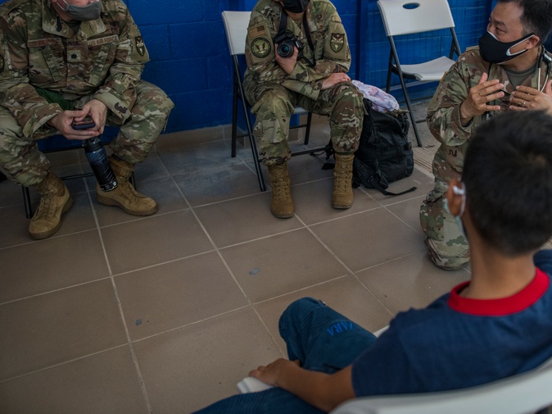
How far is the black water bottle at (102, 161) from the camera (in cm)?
270.3
